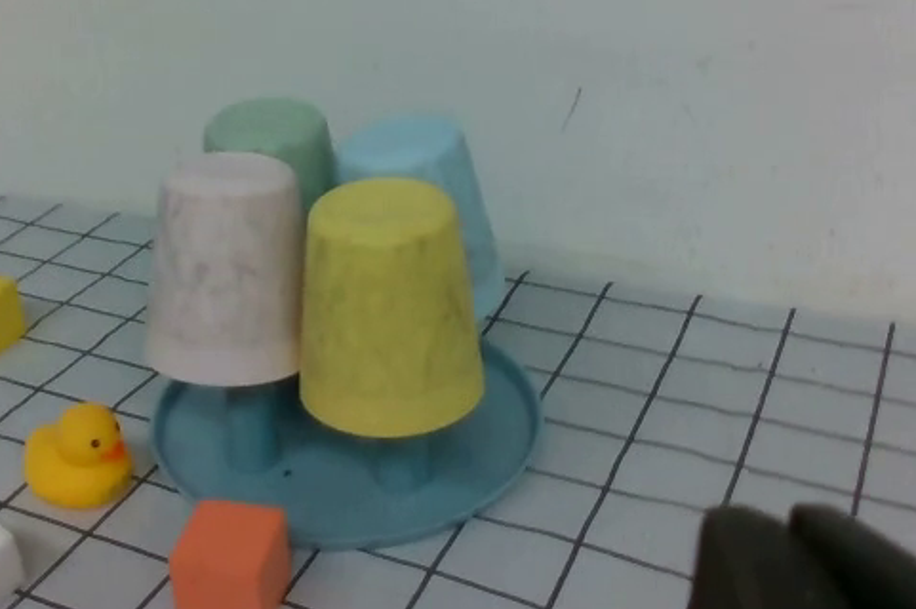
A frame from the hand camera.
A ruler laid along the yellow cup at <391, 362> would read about 91 millimeters.
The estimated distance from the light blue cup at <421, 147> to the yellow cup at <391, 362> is 102 millimeters.
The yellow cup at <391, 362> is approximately 59 millimeters in width.
